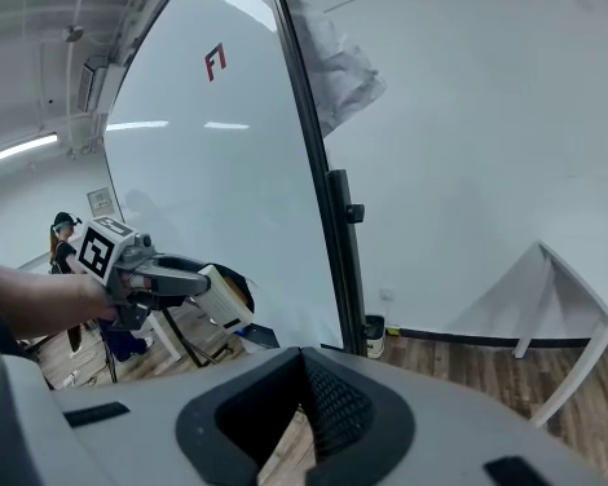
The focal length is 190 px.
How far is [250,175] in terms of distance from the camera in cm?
30.6

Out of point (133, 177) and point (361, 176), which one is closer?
point (133, 177)

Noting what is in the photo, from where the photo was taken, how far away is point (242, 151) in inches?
11.67

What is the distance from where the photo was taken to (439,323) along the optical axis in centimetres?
108.1

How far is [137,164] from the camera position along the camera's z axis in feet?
1.743

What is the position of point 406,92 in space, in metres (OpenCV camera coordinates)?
(0.505, -0.743, 0.771)

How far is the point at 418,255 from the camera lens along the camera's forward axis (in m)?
1.027

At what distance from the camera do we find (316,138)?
233mm

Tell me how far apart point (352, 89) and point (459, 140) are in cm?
90.4

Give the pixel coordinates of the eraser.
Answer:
(223, 299)

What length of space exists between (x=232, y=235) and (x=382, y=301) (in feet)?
3.833

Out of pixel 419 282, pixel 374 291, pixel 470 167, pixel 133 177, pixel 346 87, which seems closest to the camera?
pixel 346 87

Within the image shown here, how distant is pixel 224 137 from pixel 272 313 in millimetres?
365

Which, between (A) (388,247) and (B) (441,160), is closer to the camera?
(B) (441,160)

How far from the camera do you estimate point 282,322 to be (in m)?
0.405

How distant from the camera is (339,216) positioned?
242mm

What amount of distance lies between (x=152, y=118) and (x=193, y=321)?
2.222 meters

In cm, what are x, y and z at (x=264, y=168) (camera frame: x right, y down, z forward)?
(-6.0, -11.5, 28.8)
